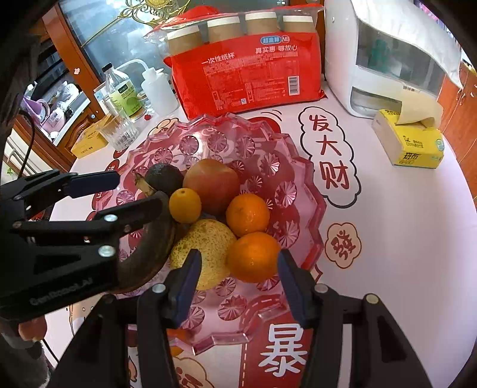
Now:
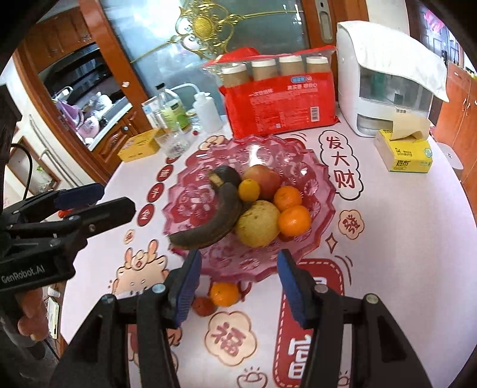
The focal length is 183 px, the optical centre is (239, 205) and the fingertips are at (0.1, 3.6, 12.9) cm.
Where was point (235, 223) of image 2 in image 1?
[167, 258]
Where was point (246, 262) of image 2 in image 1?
[190, 309]
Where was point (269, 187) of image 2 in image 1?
[219, 195]
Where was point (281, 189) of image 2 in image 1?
[238, 200]
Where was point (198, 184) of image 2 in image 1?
[133, 189]
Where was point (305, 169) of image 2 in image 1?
[277, 165]
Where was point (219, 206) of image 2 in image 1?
[144, 231]
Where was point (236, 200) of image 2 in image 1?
[167, 221]
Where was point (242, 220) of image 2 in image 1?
[174, 254]
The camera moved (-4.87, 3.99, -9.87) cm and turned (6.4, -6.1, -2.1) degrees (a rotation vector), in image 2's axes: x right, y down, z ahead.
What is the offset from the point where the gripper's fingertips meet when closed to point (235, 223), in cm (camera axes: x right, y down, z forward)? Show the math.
In image 1: (167, 258)
Lens distortion: small
With the camera's turn undone = (167, 258) rotated by (-6.4, 6.1, 2.1) degrees = (184, 276)
Parallax in y = 276 - 223 = 53 px
Pixels from centre = 276 - 205 = 71 px
Depth = (focal length × move down - pixels from centre × move ahead) / parallax = (183 × 3.99 - 71 × (-9.87)) / 53 = (730.17 - (-700.77)) / 53 = 1430.94 / 53 = 27.0 cm
Right of the camera = (x - centre x) × depth / focal length = (235 - 239) × 27.0 / 183 = -0.6 cm
Down from the camera = (y - centre y) × depth / focal length = (223 - 205) × 27.0 / 183 = 2.7 cm
Offset = (right, down, depth) - fingertips = (-0.6, 2.7, 27.0) - (0.1, 3.6, 12.9) = (-0.7, -0.9, 14.1) cm
Is that point where the fingertips would close? no
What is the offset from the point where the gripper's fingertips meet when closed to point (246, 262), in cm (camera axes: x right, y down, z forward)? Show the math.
In image 1: (190, 309)
Lens distortion: too large to triangulate
Depth by eye ≈ 23.6 cm
Right of the camera ≈ 1.0 cm
Down from the camera ≈ 7.6 cm
Offset = (right, down, depth) - fingertips = (1.0, 7.6, 23.6) - (0.1, 3.6, 12.9) = (0.9, 4.0, 10.7) cm
Is that point where the fingertips would close? no
